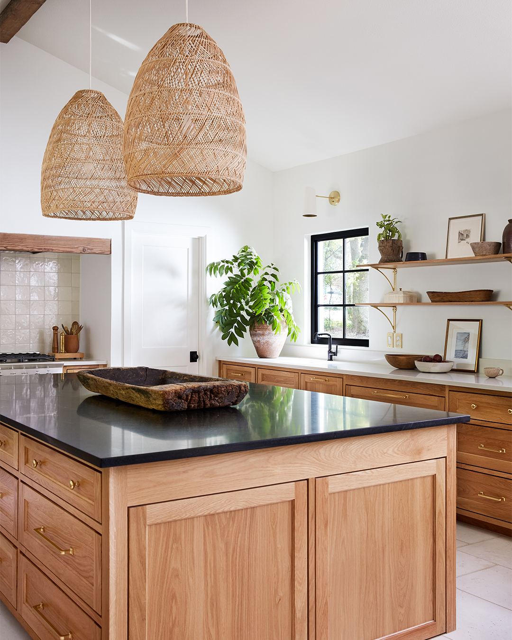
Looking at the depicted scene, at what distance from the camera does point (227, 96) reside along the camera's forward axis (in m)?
1.89

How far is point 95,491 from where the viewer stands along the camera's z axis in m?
1.63

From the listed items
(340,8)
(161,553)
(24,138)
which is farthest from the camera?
(24,138)

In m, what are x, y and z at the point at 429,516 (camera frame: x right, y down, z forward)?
(0.64, 0.73, 2.18)

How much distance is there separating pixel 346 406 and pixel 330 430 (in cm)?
52

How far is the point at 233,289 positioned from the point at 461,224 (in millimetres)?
2074

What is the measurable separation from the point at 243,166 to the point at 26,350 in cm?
404

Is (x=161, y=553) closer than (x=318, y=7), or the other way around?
(x=161, y=553)

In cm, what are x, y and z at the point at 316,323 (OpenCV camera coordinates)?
(58, 3, 570)

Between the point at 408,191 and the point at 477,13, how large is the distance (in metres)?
1.52

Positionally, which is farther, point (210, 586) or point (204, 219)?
point (204, 219)

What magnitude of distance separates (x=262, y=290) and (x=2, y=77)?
9.11 ft

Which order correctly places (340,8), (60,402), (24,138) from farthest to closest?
(24,138), (340,8), (60,402)

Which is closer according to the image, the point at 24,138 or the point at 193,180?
the point at 193,180

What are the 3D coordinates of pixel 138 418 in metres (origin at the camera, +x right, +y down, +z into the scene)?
(-0.42, 0.35, 2.12)

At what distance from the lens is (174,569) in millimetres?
1660

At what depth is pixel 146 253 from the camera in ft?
17.6

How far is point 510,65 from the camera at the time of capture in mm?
3496

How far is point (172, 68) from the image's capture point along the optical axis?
1.84 meters

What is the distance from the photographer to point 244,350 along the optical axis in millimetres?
5902

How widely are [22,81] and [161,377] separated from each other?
3.25 meters

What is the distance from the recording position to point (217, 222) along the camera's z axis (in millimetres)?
5742

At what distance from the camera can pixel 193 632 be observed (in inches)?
66.7
